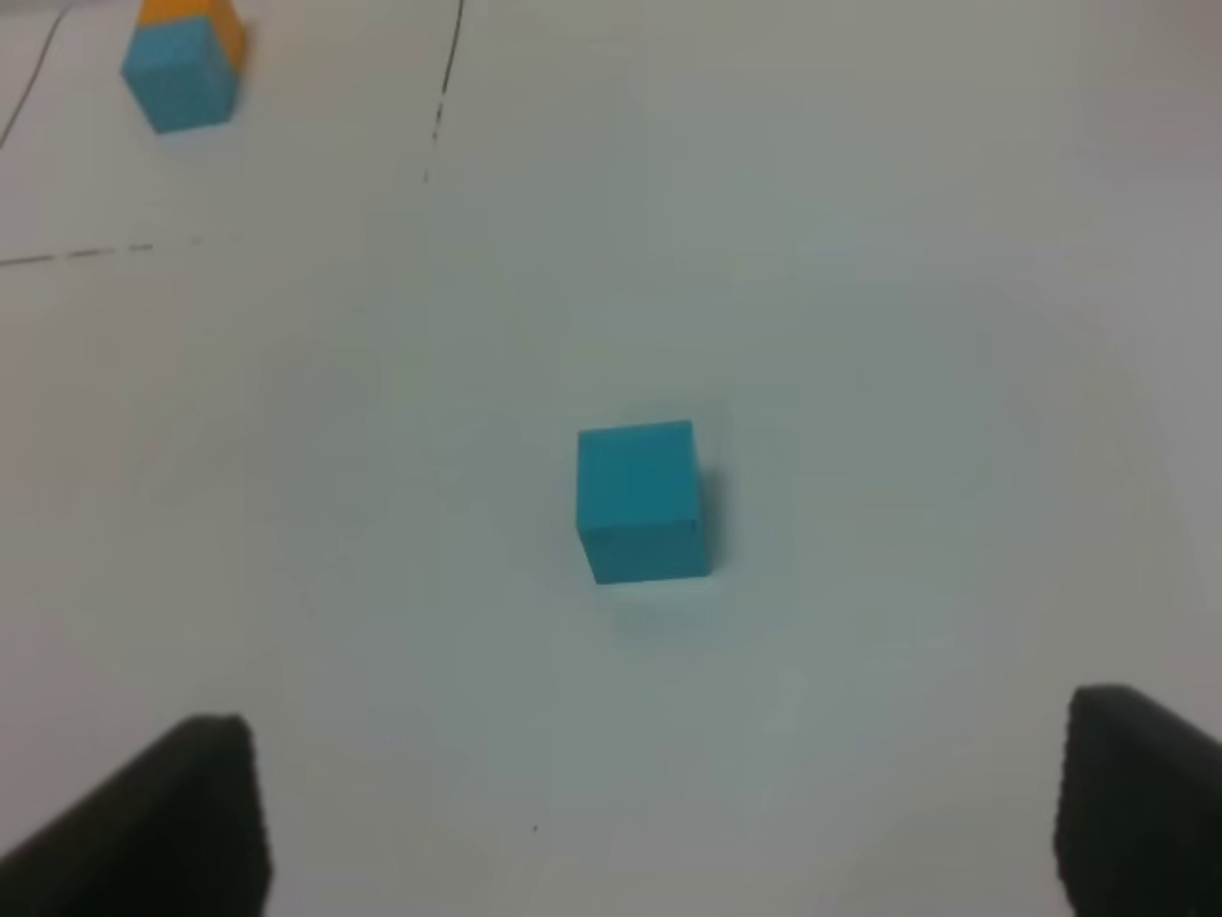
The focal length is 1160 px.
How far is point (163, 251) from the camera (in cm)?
55.8
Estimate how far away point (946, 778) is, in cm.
36.1
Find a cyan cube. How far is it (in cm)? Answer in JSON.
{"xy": [640, 501], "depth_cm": 38.6}
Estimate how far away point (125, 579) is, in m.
0.45
